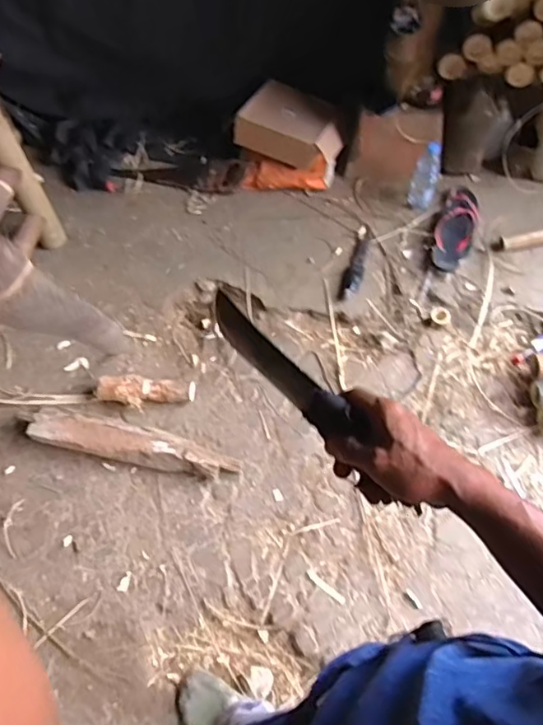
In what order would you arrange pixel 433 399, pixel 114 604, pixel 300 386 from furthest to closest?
1. pixel 433 399
2. pixel 114 604
3. pixel 300 386

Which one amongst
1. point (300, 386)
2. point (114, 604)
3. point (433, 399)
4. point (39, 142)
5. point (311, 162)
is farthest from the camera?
point (39, 142)

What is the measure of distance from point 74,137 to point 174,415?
104.1 cm

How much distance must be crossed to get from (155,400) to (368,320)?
2.048 feet

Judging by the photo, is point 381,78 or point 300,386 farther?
point 381,78

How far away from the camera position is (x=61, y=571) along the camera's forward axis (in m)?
1.379

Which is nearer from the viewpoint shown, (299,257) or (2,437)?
(2,437)

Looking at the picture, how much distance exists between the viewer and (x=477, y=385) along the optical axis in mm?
1519

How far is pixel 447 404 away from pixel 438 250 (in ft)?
1.495

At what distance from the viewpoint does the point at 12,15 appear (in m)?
1.653

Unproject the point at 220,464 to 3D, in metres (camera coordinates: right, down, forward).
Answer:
(-0.121, 0.245, 1.441)

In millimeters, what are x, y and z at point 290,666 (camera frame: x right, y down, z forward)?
(43, 652, 1286)

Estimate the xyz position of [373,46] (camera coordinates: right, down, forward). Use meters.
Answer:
(0.278, -0.861, 1.511)

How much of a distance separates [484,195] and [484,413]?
714 mm

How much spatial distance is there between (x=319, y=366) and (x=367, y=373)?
0.131 m

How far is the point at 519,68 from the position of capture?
1.431 metres

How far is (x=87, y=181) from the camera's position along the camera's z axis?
1.862 meters

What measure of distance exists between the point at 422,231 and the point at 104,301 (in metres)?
0.955

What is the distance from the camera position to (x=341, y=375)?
1.566 metres

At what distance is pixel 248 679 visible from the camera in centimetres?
128.5

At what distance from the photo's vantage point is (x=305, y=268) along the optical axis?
1.693m

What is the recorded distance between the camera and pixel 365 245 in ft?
5.541

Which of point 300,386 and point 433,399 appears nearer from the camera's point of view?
point 300,386
